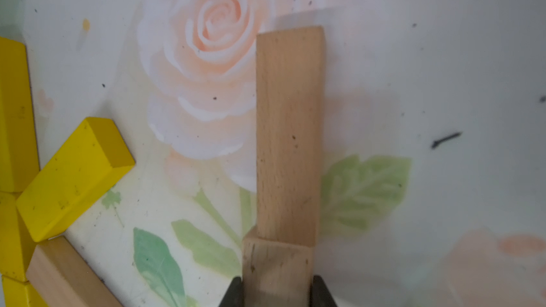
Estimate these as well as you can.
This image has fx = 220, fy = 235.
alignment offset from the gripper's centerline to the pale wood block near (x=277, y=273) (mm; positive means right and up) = 0, 12
